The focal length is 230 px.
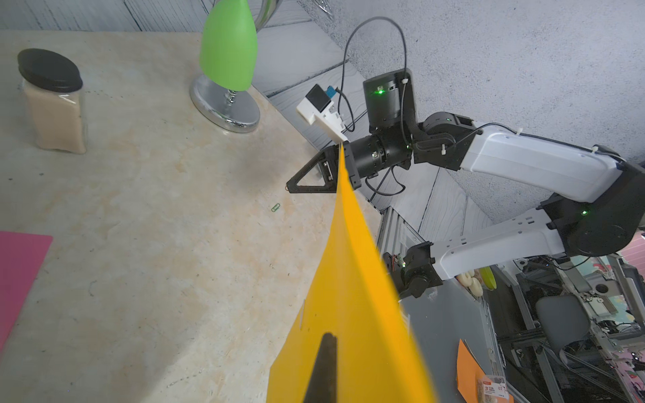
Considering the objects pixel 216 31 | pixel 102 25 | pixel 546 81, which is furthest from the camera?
pixel 546 81

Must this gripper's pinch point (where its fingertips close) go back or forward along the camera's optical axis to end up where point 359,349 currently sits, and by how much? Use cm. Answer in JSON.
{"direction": "back", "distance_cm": 2.5}

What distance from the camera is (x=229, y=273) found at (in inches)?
13.75

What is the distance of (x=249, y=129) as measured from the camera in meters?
0.522

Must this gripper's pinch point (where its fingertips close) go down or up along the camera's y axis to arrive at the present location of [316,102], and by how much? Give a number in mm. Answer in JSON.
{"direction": "up", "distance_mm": 193}

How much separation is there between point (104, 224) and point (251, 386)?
0.269m

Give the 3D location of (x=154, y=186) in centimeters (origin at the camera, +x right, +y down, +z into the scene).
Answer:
(-26.7, -3.8, 34.0)

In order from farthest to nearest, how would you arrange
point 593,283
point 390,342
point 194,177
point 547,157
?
point 593,283
point 194,177
point 547,157
point 390,342

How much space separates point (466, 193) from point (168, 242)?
82.0 cm

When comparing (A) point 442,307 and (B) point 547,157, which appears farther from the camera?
(A) point 442,307

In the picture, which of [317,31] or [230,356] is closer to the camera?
[230,356]

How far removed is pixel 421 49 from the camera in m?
0.547

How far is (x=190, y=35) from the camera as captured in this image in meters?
0.568

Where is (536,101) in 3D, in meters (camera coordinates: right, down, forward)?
(0.487, -0.250, 0.532)

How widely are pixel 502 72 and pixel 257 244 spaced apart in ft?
2.140

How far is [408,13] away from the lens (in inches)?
20.48

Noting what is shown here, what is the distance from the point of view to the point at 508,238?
0.381 meters

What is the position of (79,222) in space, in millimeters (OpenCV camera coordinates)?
(-301, 10, 269)

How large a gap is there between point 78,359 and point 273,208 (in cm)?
31.3

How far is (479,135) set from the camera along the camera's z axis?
0.301 meters

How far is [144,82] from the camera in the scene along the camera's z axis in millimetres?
418

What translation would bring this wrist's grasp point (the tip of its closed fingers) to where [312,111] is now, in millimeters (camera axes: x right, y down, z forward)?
(-25, -181, 214)

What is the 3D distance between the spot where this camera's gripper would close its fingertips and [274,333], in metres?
0.294

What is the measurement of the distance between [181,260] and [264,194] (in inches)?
7.65

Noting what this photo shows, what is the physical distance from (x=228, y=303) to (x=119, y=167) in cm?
24.2

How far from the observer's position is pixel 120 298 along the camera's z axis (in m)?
0.260

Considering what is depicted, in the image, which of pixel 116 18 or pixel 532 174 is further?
pixel 116 18
